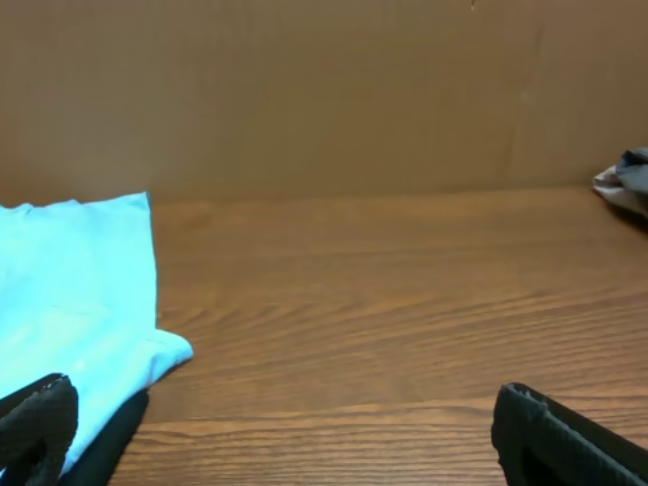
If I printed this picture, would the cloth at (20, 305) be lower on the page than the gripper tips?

No.

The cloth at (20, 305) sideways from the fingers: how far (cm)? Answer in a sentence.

The side offset from the fingertips to the cloth at (20, 305) works out to 23.9 cm to the left.

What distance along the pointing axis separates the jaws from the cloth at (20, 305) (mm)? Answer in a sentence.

Measured along the approach axis, the fingertips are short of the cloth at (20, 305) by 254 mm.

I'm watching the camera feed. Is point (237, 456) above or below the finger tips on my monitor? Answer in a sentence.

Point (237, 456) appears below the finger tips in the photo.

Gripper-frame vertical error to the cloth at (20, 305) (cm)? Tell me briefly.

Move the gripper 14.9 cm down.

